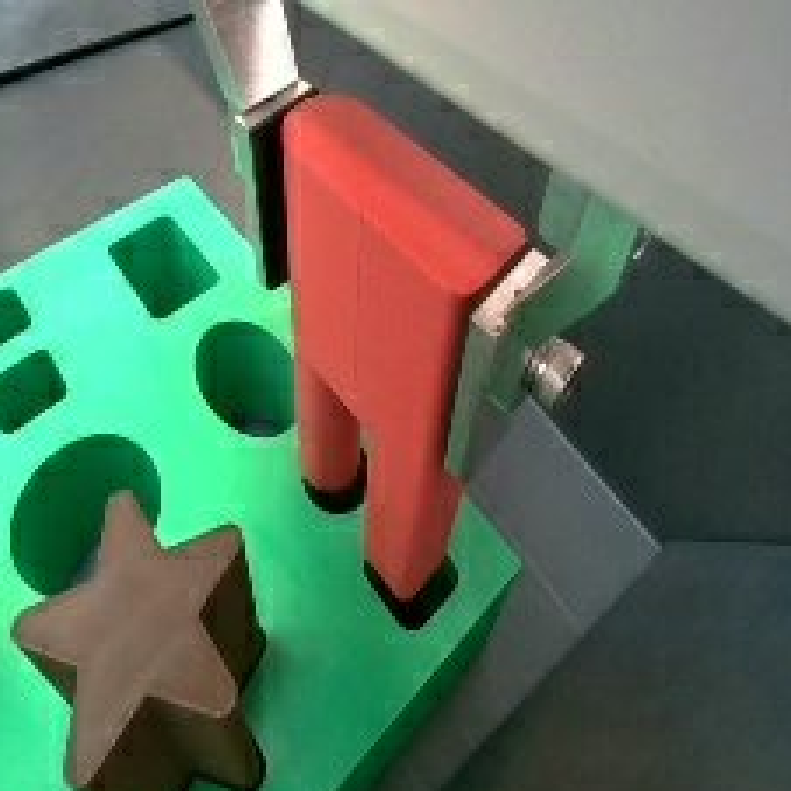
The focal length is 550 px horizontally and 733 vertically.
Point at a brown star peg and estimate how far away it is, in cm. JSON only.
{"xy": [145, 666], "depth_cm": 11.9}
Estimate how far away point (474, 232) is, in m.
0.11
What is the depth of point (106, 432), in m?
0.21
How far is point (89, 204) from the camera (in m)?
0.36
